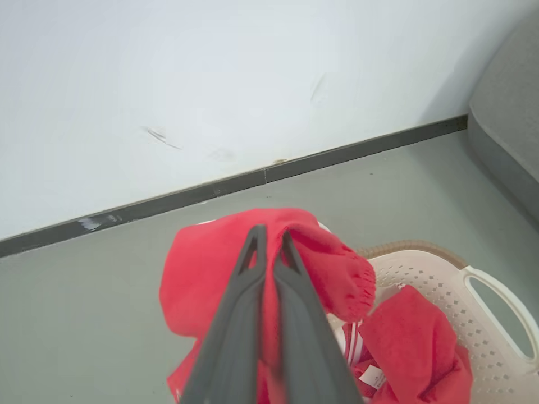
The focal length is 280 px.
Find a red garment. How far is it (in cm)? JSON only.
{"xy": [407, 333], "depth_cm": 30.2}
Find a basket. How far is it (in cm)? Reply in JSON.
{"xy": [514, 377], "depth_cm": 26.3}
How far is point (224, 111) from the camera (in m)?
0.428
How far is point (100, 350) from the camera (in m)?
0.421
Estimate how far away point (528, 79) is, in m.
0.378
